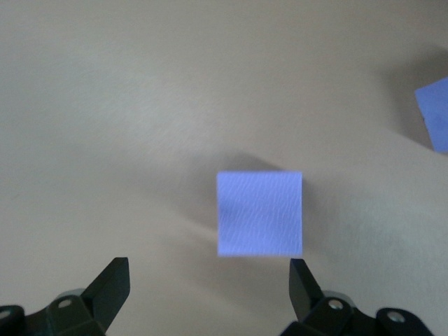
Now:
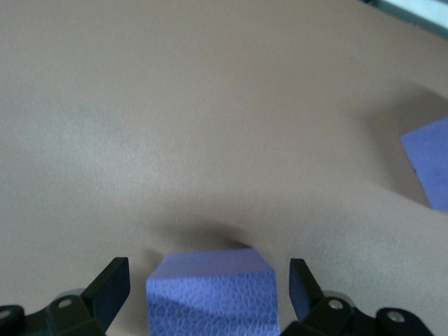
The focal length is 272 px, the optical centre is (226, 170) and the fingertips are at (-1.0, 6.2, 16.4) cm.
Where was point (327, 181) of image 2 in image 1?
[347, 124]
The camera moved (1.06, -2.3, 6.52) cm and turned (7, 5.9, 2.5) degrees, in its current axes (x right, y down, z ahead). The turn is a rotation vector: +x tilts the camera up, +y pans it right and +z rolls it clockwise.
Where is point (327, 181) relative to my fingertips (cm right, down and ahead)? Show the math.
Same point in image 1: (347, 124)
Lens distortion: small
Corrected for the turn = (347, 124) rotated by (-7, -5.9, -2.5) degrees = (312, 154)
Shift in y = 154 − 181 = -27 px
Pixels from centre = 154 − 170 = -16 px
Depth = (focal length × move down − pixels from centre × move ahead) ÷ shift = (272 × (-2.3) − (-16) × 6.52) ÷ (-27) = (-625.6 − (-104.32)) ÷ (-27) = -521.28 ÷ (-27) = 19.3 cm
Right of the camera = (x − centre x) × depth ÷ focal length = (327 − 226) × 19.3 ÷ 272 = 7.2 cm
Down from the camera = (y − centre y) × depth ÷ focal length = (181 − 170) × 19.3 ÷ 272 = 0.8 cm
From the fingertips = (right, down, depth) − fingertips = (7.2, 0.8, 19.3) − (-1.0, 6.2, 16.4) = (8.2, -5.4, 2.9) cm
Between the fingers? no
